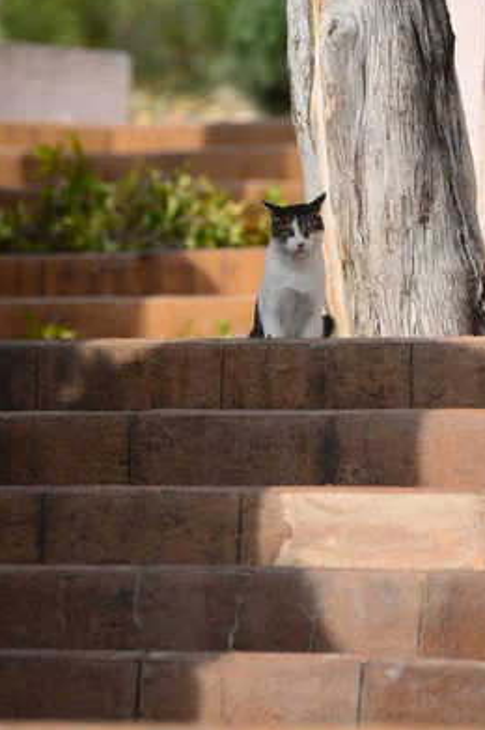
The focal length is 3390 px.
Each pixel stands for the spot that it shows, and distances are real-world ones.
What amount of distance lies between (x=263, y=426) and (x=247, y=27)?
24.2 m

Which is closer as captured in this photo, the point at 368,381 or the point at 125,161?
the point at 368,381

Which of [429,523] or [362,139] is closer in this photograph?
[429,523]

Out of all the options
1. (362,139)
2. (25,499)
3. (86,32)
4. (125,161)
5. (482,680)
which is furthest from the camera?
(86,32)

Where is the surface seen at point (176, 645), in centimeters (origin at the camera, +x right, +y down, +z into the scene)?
(-19, 80, 975)

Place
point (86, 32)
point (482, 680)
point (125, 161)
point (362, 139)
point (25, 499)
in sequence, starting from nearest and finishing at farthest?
point (482, 680) → point (25, 499) → point (362, 139) → point (125, 161) → point (86, 32)

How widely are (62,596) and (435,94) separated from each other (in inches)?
193

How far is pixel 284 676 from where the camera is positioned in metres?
9.06

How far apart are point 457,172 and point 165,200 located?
7010 millimetres

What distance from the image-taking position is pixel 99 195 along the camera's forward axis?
21.6 metres

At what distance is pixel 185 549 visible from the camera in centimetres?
1037

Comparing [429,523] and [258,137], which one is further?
[258,137]

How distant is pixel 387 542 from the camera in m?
10.1

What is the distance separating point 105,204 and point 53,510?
11009 millimetres

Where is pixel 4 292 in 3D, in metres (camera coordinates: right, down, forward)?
(-1.42, -0.43, 20.20)

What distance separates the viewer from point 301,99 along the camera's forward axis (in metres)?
14.8

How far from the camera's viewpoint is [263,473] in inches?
433

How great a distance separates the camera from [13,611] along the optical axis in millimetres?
10001

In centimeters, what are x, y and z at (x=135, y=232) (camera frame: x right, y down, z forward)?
(-67, -82, 2103)

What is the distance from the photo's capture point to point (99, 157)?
23.3 metres

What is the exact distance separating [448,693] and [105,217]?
12.5 m

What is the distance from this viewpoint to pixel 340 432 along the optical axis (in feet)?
36.2

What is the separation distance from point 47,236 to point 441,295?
7595mm
